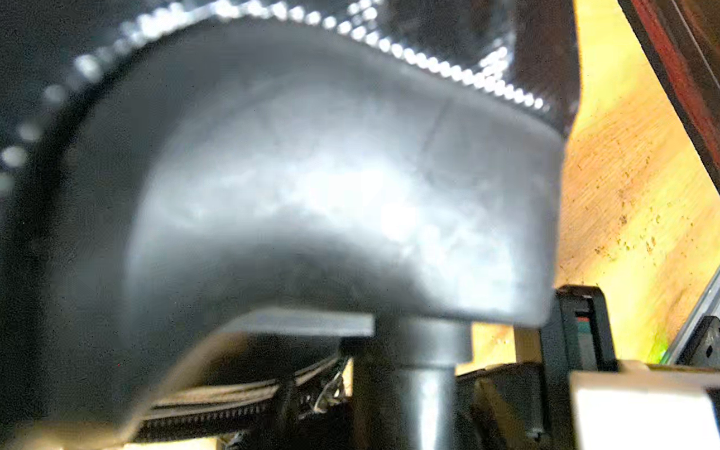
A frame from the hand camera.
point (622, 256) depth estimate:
382 millimetres
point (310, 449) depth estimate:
75 millimetres
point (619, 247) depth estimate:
382 millimetres
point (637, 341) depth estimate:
372 millimetres
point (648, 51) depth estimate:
480 millimetres
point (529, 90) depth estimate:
59 millimetres
